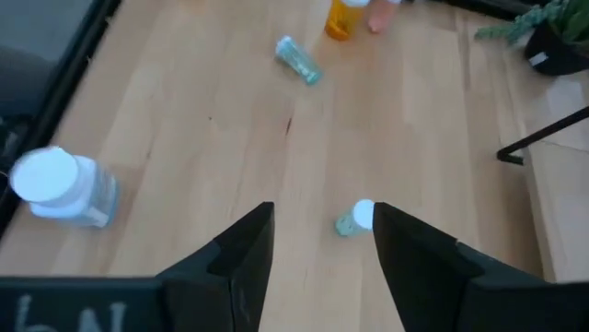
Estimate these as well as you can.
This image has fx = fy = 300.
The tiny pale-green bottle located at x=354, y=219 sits 260 mm from the camera.
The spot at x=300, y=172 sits 332 mm from the camera.
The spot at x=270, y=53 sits 383 mm from the camera.
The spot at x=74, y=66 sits 327 mm from the camera.
